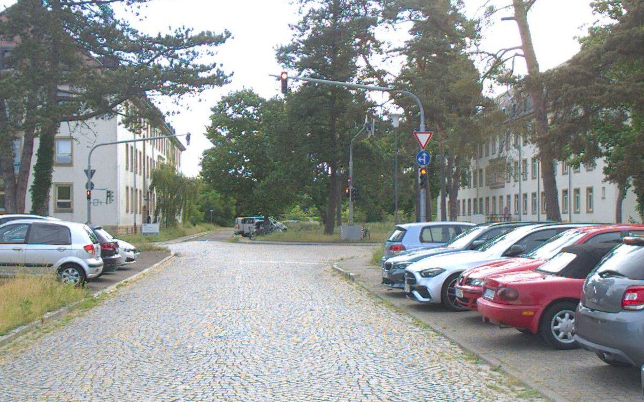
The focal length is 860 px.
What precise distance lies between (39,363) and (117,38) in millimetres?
30201

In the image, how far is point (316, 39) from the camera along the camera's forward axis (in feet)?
206

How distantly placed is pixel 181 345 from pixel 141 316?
3.53 meters

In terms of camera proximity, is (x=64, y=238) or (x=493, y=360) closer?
(x=493, y=360)

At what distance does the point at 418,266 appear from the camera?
15.8 m

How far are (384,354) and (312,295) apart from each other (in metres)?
7.59

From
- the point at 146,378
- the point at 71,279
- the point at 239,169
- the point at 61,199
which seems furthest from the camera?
the point at 239,169

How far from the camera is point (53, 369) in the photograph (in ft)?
29.5

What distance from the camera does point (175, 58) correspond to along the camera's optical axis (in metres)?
39.9

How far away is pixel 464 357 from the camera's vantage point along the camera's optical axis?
10.2m

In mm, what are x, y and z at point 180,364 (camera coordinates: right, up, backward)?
(-1490, -1642, -9038)

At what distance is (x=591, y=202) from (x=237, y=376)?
7135cm

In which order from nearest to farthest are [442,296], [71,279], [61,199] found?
1. [442,296]
2. [71,279]
3. [61,199]

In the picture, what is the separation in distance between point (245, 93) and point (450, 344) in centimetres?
6827

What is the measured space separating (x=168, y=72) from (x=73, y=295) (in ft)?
75.0

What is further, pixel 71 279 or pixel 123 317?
pixel 71 279

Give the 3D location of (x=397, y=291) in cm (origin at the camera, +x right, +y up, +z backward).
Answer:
(166, -191, -1909)

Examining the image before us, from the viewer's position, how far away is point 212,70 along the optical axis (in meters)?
38.5

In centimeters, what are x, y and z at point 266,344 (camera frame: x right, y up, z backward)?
(-68, -167, -1049)

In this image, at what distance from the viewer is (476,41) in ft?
135

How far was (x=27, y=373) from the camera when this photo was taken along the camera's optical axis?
28.6 feet

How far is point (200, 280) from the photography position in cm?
2161
